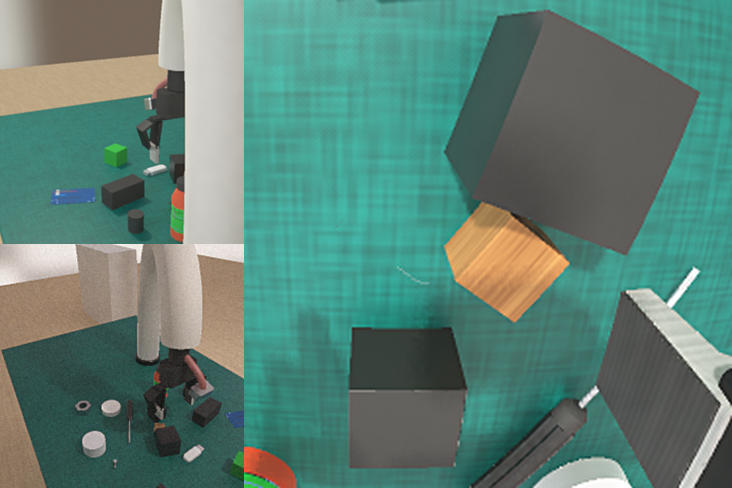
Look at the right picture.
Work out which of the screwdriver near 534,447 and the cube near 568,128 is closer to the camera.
That would be the cube.
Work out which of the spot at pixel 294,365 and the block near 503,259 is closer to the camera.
That would be the block near 503,259.
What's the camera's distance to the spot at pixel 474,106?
Maybe 14.0 centimeters.
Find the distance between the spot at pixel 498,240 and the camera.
About 14.6 centimeters.
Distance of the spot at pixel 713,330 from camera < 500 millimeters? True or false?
true
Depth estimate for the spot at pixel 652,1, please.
I'd say 15.3 centimeters.
